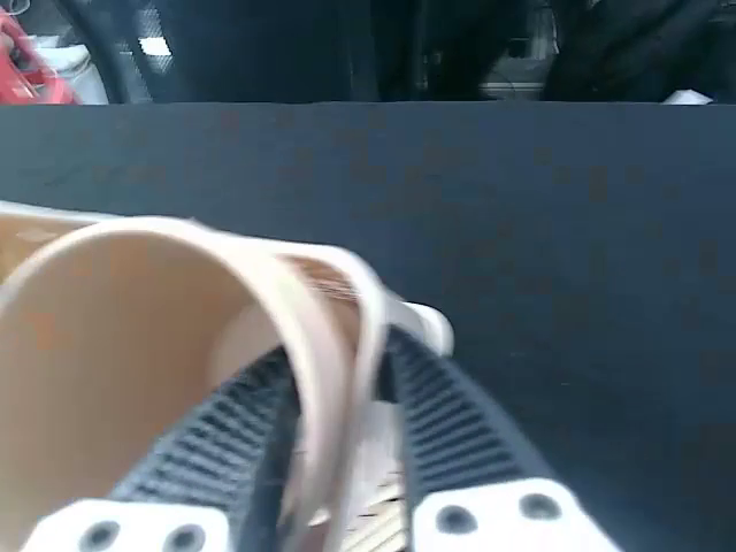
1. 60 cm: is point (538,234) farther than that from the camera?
no
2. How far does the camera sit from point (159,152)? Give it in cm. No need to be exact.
43 cm
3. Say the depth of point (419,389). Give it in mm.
105 mm
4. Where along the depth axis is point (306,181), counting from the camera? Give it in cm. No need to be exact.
38 cm
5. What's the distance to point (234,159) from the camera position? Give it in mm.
411 mm
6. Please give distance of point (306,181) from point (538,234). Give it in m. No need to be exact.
0.17 m
